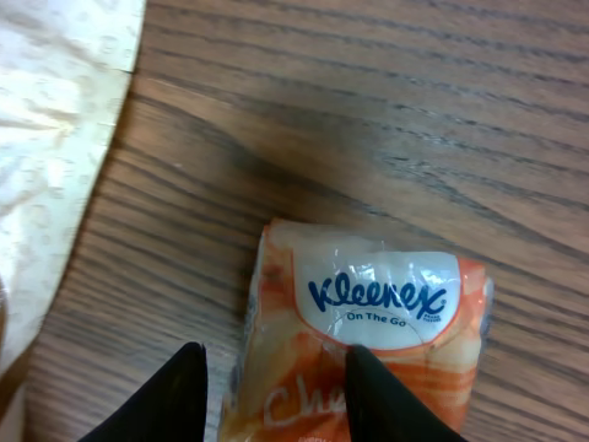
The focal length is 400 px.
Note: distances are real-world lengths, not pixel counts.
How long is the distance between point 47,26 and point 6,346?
91 millimetres

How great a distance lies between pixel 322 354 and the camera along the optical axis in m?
0.09

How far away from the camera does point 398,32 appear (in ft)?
0.35

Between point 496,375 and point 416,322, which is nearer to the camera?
point 416,322

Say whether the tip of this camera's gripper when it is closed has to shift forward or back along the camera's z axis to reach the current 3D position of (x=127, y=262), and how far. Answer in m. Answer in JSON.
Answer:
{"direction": "forward", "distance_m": 0.020}

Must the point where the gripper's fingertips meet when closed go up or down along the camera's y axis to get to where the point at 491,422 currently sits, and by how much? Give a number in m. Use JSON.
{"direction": "down", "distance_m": 0.022}

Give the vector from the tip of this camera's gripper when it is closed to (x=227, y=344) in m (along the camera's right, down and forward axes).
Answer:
(-0.016, 0.001, 0.020)

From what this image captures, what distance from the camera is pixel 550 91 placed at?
105 mm

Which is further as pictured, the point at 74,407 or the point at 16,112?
the point at 74,407

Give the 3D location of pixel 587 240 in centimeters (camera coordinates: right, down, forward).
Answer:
(7.8, 0.5, 10.8)

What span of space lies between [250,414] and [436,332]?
0.149 feet

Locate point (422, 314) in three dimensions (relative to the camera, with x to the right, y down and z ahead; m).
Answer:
(0.029, 0.021, 0.090)

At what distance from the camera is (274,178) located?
4.34 inches

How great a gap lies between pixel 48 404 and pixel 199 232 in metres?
0.07

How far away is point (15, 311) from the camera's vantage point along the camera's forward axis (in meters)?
0.11

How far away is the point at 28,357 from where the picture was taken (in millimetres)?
118

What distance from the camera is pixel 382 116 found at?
108mm

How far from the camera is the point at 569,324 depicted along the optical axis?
0.11 metres

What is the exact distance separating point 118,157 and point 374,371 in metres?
0.09

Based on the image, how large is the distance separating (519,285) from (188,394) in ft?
0.29

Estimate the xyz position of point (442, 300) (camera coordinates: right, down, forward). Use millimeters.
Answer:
(33, 18, 91)

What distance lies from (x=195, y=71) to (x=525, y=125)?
9.0cm

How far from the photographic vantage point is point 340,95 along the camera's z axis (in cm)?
10.8

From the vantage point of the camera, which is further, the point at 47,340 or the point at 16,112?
the point at 47,340

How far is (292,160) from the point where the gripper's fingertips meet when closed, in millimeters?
53
